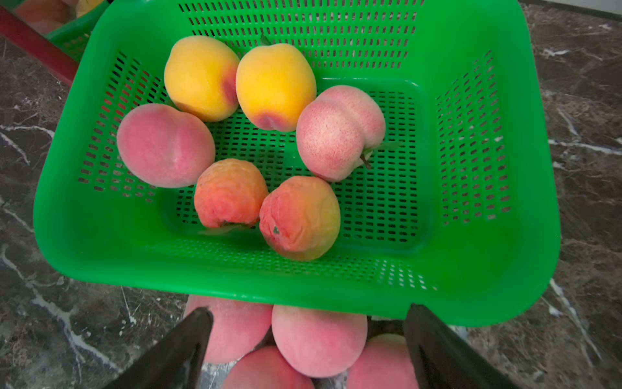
1. Camera distance of the surface at (203, 277), in metres? Reply in plain English.
About 0.147 metres.
2. Okay, the surface at (69, 139) versus the surface at (181, 306): which one's closer to the camera? Reply in plain English.
It looks like the surface at (69, 139) is nearer.
3. More than 0.1 metres between the camera and the surface at (83, 337)? Reply YES or NO.
YES
4. between the surface at (197, 66) and the surface at (239, 150) which is further from camera
Reply in plain English.
The farther one is the surface at (239, 150).
5. Checking: how far is the surface at (364, 191) from my camera right now, in metres? Reply in plain English.
The depth is 0.242 metres.
6. Give me the direct distance from the surface at (83, 337) to the surface at (69, 139). I need it in metres. Reply in plain English.
~0.206 metres
